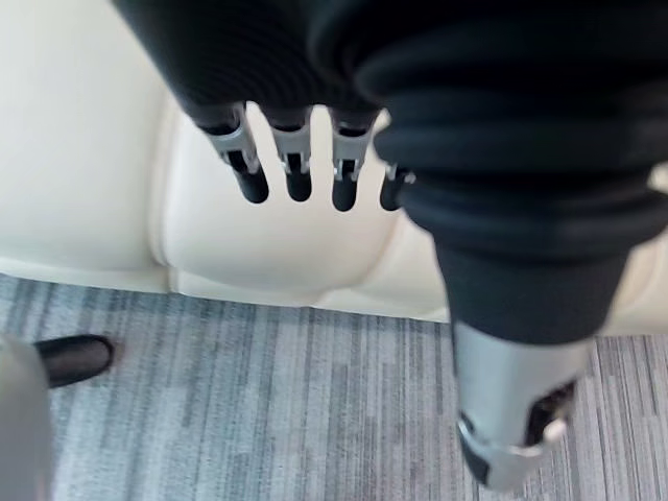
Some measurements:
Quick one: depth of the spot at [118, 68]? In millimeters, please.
181
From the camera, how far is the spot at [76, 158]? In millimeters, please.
189
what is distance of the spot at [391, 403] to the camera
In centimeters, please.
62.5
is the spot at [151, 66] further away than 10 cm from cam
yes
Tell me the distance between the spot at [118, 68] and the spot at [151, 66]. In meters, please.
0.018
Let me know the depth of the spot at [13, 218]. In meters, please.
0.198
